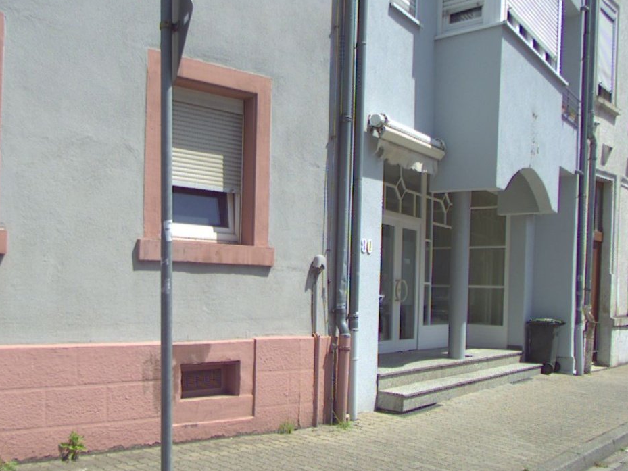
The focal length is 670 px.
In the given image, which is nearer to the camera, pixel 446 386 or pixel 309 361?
pixel 309 361

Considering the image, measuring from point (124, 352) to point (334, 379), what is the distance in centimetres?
246

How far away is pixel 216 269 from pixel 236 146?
1189 millimetres

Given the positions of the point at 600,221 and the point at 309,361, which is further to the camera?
the point at 600,221

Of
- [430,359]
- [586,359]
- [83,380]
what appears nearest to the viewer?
[83,380]

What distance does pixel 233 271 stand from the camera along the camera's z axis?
6153mm

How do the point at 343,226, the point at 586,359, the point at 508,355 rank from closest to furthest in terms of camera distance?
the point at 343,226 < the point at 508,355 < the point at 586,359

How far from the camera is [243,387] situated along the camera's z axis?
6.08 metres

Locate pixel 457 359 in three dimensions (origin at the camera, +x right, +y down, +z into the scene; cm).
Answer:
(195, 167, 983)

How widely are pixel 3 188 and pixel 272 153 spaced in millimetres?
2669

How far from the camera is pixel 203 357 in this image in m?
5.77

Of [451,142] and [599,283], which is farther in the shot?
[599,283]

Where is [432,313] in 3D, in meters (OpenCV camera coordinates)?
(1.94, 1.28, 11.90)

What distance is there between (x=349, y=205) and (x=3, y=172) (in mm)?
3674

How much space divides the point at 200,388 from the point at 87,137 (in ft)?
7.72

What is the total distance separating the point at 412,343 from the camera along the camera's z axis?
446 inches

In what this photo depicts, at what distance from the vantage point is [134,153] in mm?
5494

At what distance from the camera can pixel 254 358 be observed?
6.17 m

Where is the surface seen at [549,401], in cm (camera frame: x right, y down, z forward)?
(289, 204, 906)

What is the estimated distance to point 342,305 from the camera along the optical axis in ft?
22.9

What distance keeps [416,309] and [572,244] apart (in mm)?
3389

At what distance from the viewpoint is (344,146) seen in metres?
7.09

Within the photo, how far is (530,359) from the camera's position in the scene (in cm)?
1242
